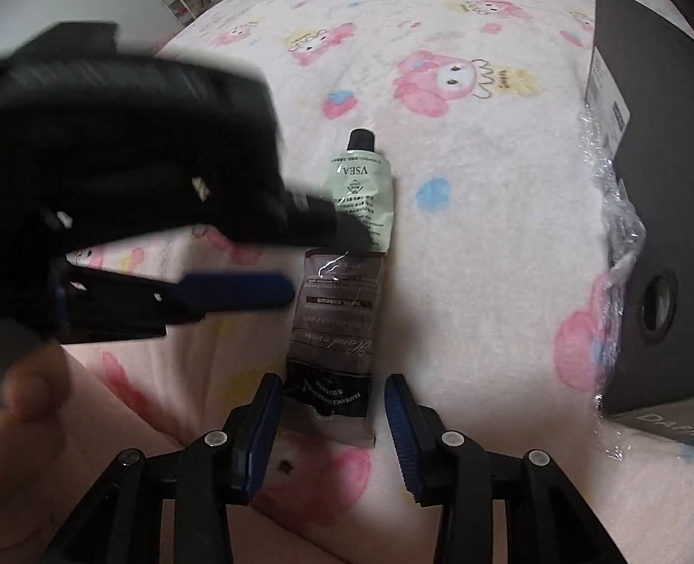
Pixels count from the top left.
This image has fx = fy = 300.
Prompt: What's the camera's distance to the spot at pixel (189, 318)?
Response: 11.0 centimeters

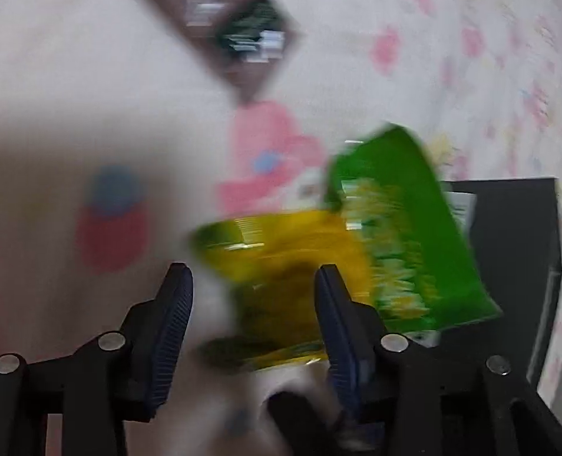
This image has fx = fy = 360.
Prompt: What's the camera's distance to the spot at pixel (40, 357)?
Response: 9.3 centimeters

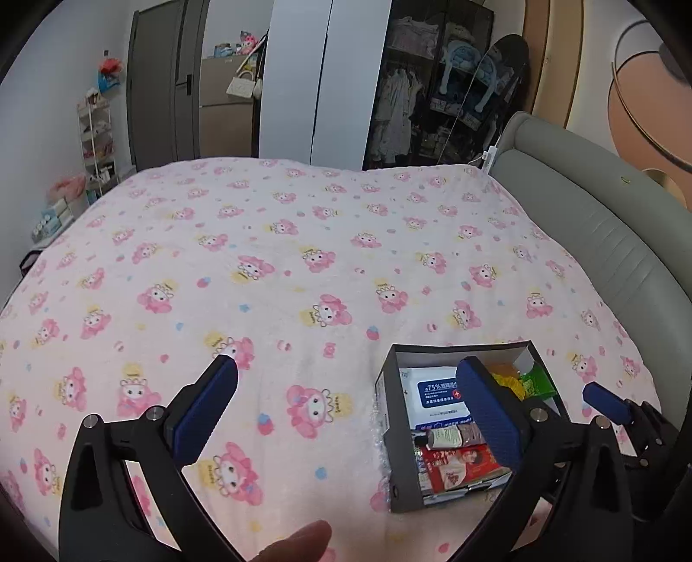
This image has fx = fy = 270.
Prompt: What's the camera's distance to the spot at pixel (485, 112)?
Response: 150.4 centimeters

